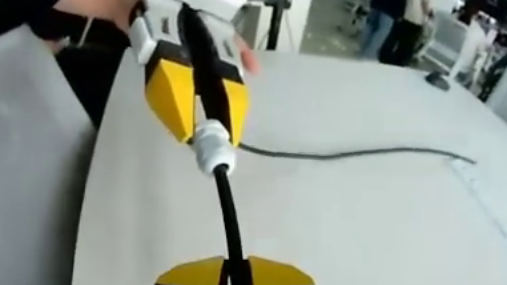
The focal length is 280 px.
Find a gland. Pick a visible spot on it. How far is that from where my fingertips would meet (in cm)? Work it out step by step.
Where the fingertips would meet: pixel (231, 251), depth ≈ 12.5 cm
Gland: pixel (210, 145), depth ≈ 15.0 cm
Forward = object depth − fingertip depth = 15.0 − 12.5 = 2.5 cm
Right of the fingertips ≈ -1.0 cm
Down from the fingertips ≈ -4.9 cm
Total distance = √(forward² + right² + down²) = √(2.5² + (-1.0)² + (-4.9)²) = 5.6 cm
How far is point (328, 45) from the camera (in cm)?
341.1
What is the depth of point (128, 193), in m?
0.283
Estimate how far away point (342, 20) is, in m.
4.400
